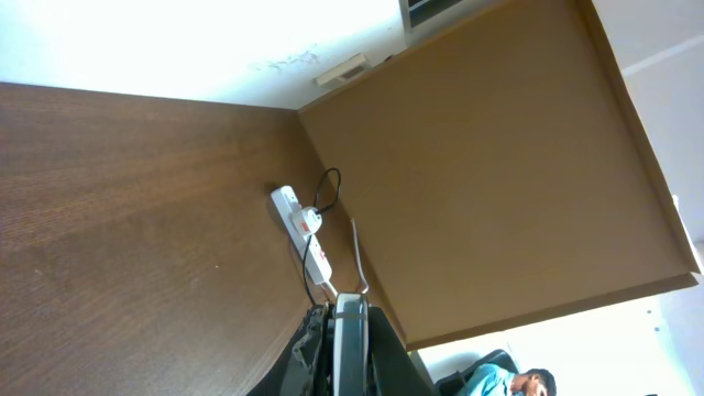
* **d_depth(the point at x=361, y=165, the point at x=274, y=296):** 49.3 cm.
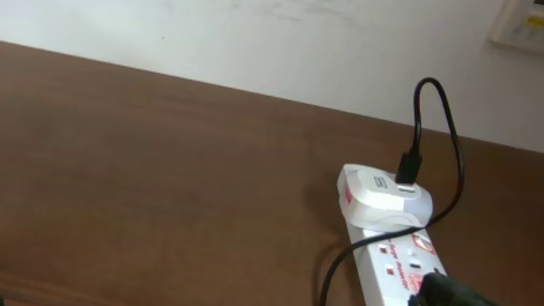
* **d_depth(the point at x=228, y=10, the point at x=186, y=252):** 22.9 cm.
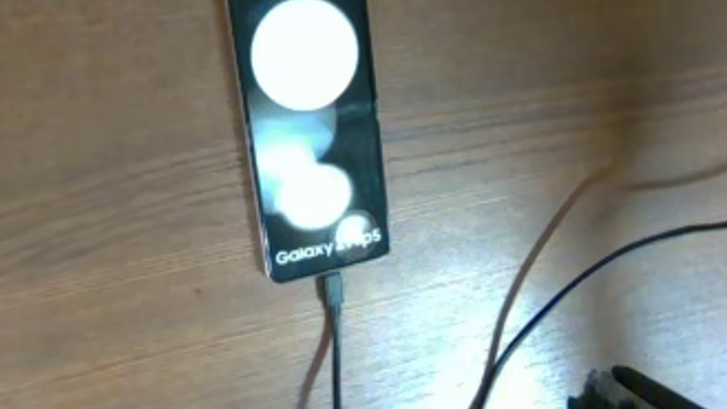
* **d_depth(the point at x=573, y=301, the point at x=191, y=124):** 12.1 cm.
